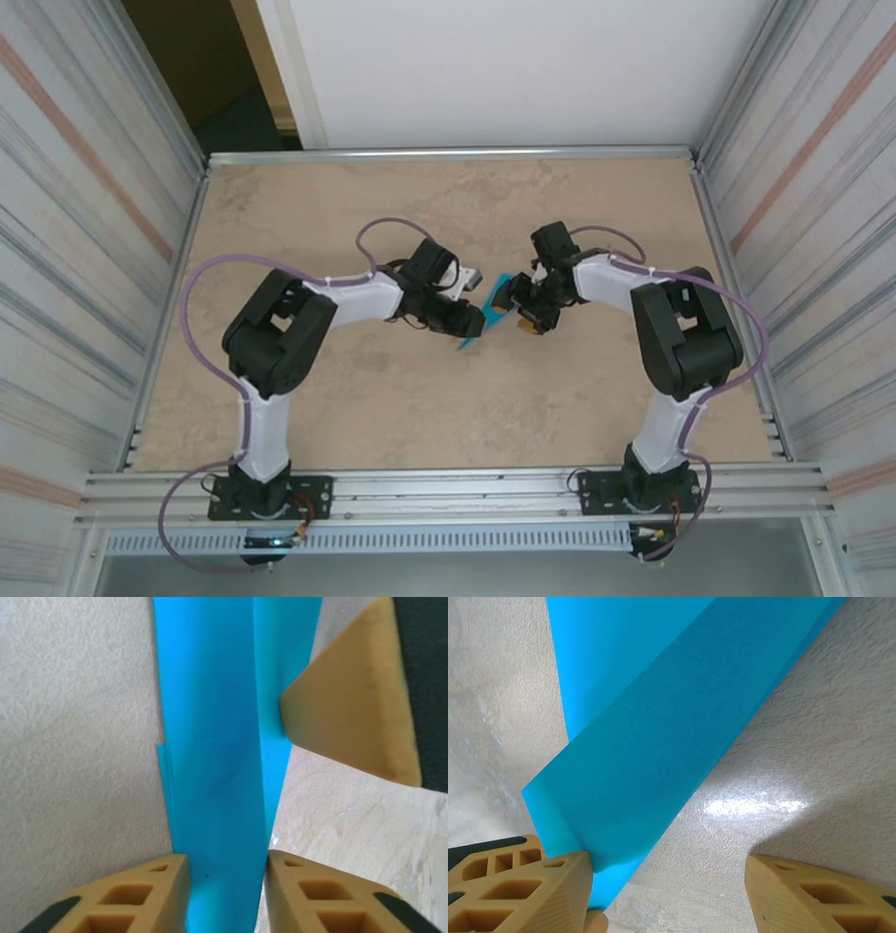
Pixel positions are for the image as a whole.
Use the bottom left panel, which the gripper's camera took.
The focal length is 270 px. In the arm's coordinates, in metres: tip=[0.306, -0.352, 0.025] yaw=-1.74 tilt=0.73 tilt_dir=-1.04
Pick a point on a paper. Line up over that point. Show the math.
Paper: pixel (211, 737)
Spot straight below the gripper: (223, 862)
Offset right in the image ≈ -0.006 m
Offset up in the image ≈ 0.044 m
Image right, in the arm's axes = (cos(yaw), sin(yaw)) = (cos(-1.74), sin(-1.74)) = (-0.168, -0.986)
Image up, in the arm's axes = (-sin(yaw), cos(yaw)) = (0.986, -0.168)
Move = offset right × image right + offset up × image up = -0.006 × (-0.168, -0.986) + 0.044 × (0.986, -0.168) = (0.044, -0.001) m
Target = tip + move = (0.306, -0.352) + (0.044, -0.001) = (0.350, -0.353) m
Length of the move = √(0.044² + (-0.001)²) = 0.044 m
Already lined up (within 0.02 m)? 0.044 ≥ 0.02, so no
